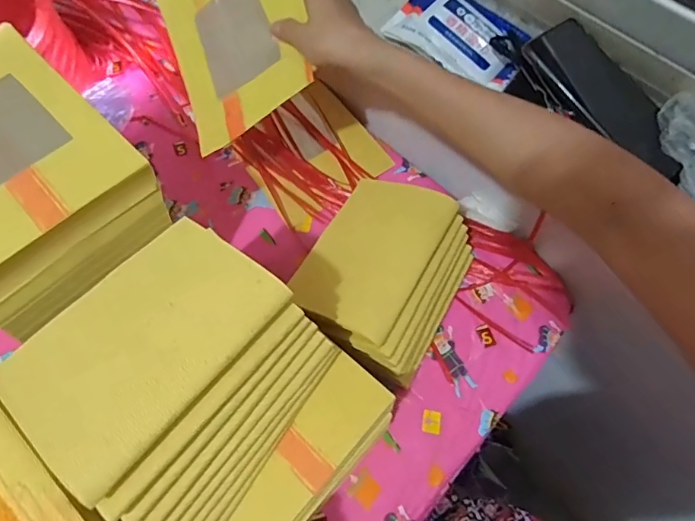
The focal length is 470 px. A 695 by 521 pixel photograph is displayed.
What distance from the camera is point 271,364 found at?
0.325 meters

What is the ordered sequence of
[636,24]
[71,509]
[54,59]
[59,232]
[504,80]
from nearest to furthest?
[71,509] → [59,232] → [636,24] → [504,80] → [54,59]

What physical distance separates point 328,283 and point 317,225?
145 mm

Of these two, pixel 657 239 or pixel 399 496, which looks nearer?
pixel 657 239

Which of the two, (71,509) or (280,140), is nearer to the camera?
(71,509)

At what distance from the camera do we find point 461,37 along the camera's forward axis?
46.5 centimetres

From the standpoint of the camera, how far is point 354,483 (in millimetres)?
458

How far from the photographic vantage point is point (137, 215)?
15.51 inches

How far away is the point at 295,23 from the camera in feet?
1.365

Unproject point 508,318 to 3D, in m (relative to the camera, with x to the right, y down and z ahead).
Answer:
(0.174, 0.062, 0.515)

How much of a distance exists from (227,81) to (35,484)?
38.9 centimetres

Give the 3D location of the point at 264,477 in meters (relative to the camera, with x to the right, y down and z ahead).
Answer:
(-0.063, 0.162, 0.359)

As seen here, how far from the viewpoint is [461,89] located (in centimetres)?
34.6

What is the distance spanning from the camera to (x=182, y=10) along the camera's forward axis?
1.627ft

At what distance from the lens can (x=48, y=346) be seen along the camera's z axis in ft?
0.985

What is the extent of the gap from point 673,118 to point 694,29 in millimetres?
71

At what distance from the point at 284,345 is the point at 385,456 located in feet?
0.674

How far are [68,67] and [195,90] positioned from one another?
19.6 cm

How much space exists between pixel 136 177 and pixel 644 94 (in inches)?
17.82

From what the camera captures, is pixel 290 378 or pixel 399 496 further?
pixel 399 496

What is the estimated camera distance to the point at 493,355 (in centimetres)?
50.0

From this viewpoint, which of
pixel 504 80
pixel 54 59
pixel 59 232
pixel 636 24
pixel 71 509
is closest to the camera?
pixel 71 509

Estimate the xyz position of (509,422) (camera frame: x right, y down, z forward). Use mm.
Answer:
(348, 349, 1038)
